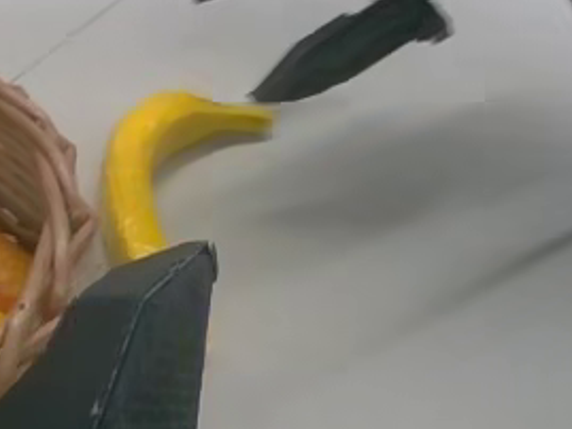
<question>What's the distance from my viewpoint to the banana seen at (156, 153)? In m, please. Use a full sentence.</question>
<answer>Looking through the camera, the banana seen at (156, 153) is about 0.387 m away.</answer>
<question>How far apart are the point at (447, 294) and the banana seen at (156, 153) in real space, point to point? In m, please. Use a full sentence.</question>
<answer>The 3D distance between the point at (447, 294) and the banana seen at (156, 153) comes to 0.145 m.</answer>
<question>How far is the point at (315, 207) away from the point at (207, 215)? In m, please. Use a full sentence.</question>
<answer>The distance separating the point at (315, 207) and the point at (207, 215) is roughly 0.050 m.</answer>
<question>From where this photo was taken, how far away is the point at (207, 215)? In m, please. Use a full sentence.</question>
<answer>The distance between the camera and the point at (207, 215) comes out to 0.384 m.</answer>
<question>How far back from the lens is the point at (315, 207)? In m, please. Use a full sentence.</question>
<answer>Seen from the camera, the point at (315, 207) lies at a depth of 0.392 m.</answer>
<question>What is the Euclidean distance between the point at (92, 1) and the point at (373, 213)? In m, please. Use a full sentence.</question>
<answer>Between the point at (92, 1) and the point at (373, 213), the distance is 0.242 m.</answer>
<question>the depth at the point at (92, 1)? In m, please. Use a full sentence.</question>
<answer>From where the picture was taken, the point at (92, 1) is about 0.520 m away.</answer>
